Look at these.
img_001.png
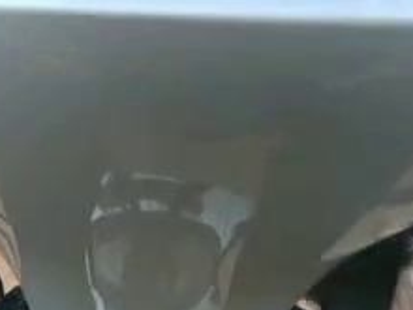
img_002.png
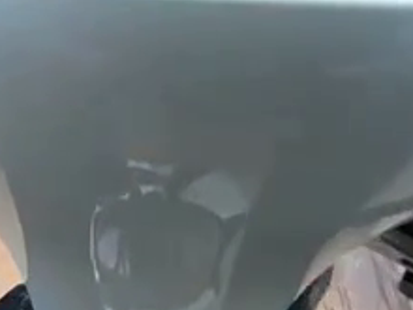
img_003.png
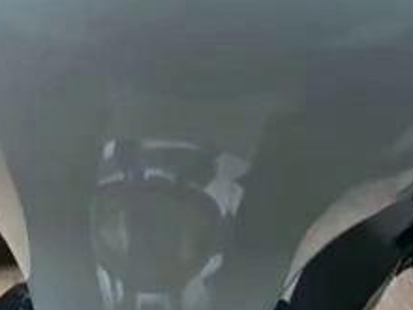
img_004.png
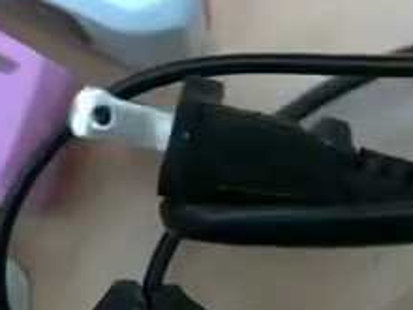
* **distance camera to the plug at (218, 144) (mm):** 102
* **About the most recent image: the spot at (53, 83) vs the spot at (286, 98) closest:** spot at (53, 83)
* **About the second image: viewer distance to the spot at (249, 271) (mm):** 65
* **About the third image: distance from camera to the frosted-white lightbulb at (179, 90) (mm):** 52
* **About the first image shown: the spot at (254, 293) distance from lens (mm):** 71
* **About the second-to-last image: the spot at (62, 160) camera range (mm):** 56
